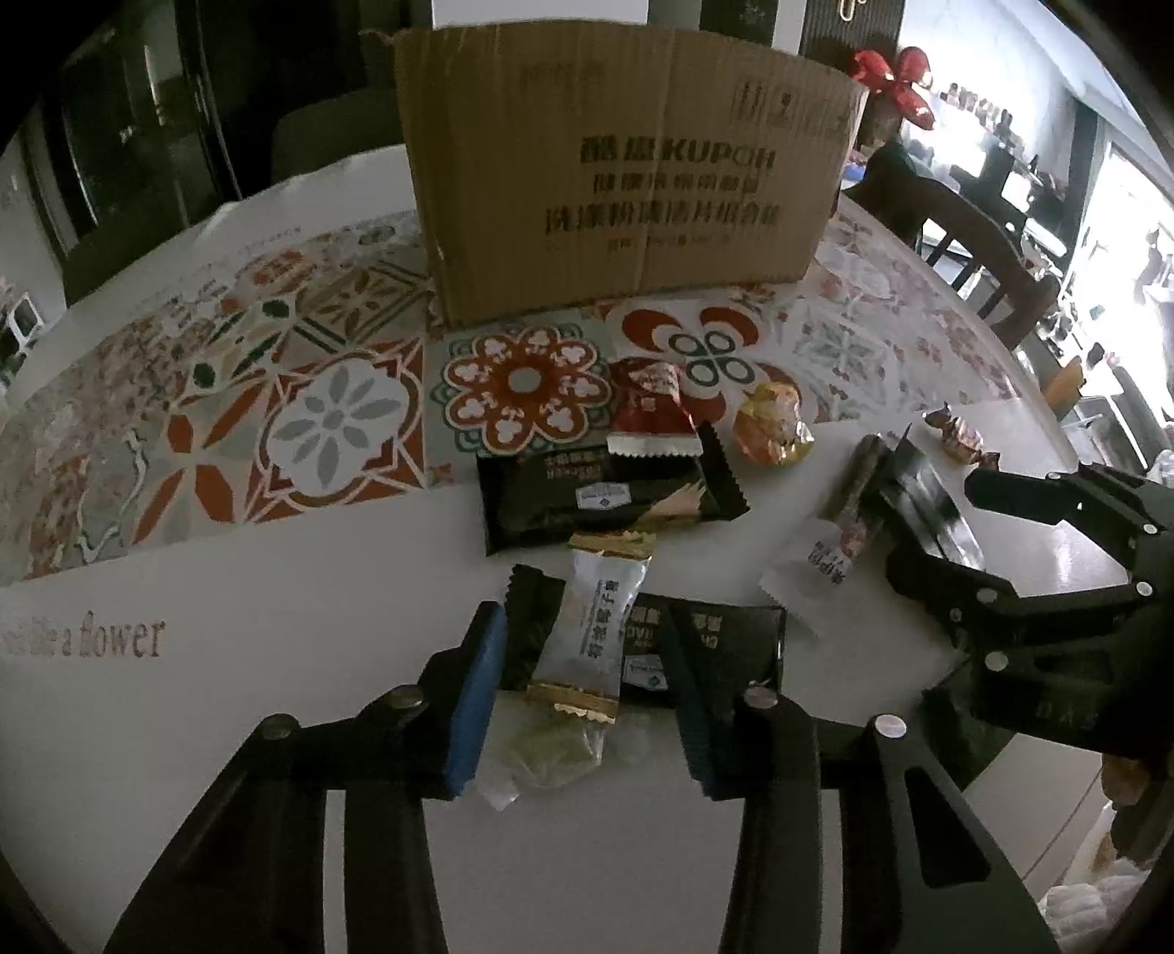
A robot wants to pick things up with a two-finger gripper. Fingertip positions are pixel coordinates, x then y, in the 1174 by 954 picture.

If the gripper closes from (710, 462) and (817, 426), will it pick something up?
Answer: No

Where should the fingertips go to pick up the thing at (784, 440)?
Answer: [[734, 390], [800, 484]]

